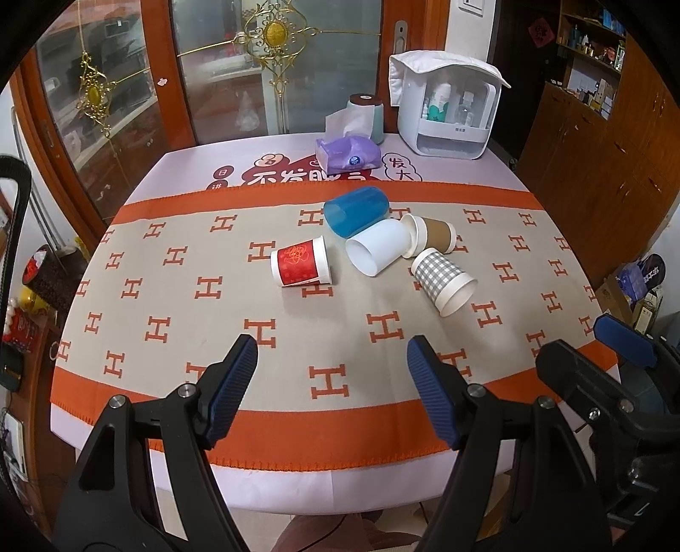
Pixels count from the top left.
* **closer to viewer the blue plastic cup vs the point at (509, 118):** The blue plastic cup.
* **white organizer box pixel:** (446, 115)
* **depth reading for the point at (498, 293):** 40 centimetres.
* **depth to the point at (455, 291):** 33 centimetres.
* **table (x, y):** (272, 484)
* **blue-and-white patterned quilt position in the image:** No blue-and-white patterned quilt in this image.
